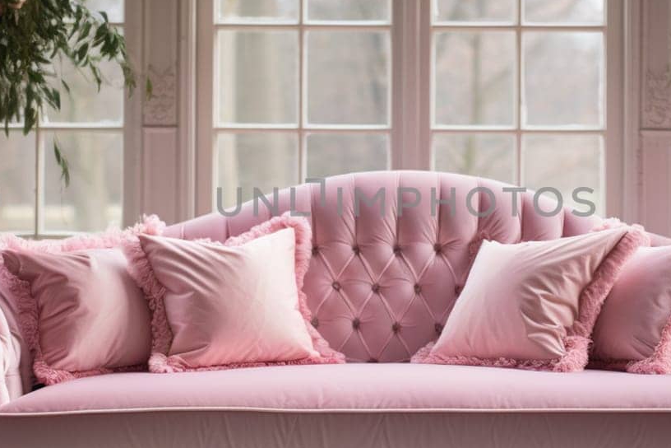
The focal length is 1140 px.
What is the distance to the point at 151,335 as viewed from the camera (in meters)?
3.04

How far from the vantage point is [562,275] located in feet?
9.79

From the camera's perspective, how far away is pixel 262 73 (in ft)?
12.6

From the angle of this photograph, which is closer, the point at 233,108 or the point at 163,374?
the point at 163,374

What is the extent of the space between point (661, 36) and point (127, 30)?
1.76m

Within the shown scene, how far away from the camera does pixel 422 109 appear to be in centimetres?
377

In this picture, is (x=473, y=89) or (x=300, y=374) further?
(x=473, y=89)

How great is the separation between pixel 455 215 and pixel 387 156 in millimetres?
544

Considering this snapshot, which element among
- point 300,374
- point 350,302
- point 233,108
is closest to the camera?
point 300,374

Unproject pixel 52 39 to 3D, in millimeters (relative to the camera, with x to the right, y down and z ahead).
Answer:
(-826, -541, 3368)

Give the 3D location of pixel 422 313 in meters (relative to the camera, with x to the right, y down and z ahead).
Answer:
(0.25, 0.26, 3.25)

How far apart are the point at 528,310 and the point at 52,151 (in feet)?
5.90

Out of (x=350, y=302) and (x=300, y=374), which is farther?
(x=350, y=302)

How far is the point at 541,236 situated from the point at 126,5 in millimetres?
1565

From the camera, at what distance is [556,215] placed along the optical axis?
335cm

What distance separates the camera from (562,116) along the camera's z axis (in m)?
3.78

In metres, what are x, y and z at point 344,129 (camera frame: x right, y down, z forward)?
(0.03, -0.32, 3.81)

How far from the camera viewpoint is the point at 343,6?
12.5ft

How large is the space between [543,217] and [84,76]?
5.31 feet

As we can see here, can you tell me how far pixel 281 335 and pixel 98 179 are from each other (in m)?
1.15

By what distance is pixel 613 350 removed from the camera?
2.94m

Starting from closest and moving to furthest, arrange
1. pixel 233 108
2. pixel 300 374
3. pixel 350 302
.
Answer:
pixel 300 374 < pixel 350 302 < pixel 233 108

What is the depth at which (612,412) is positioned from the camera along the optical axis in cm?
254
